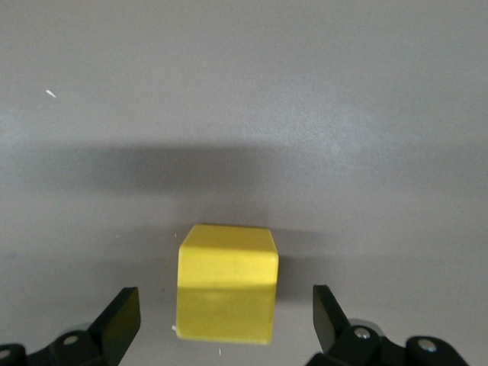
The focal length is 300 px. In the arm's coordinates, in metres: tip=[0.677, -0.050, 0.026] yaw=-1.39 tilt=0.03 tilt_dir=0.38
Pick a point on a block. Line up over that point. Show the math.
Block: pixel (226, 286)
Where the gripper would land: (226, 291)
Gap right in the image ≈ 0.002 m
Gap up in the image ≈ 0.010 m
Image right, in the arm's axes = (cos(yaw), sin(yaw)) = (cos(-1.39), sin(-1.39)) = (0.180, -0.984)
Image up, in the arm's axes = (-sin(yaw), cos(yaw)) = (0.984, 0.180)
Move = gap right × image right + gap up × image up = 0.002 × (0.180, -0.984) + 0.010 × (0.984, 0.180) = (0.010, 0.000) m
Target = tip + move = (0.677, -0.050) + (0.010, 0.000) = (0.687, -0.050) m
Distance to move = √(0.010² + 0.000²) = 0.010 m
Already lined up (within 0.02 m)? 0.010 < 0.02, so yes
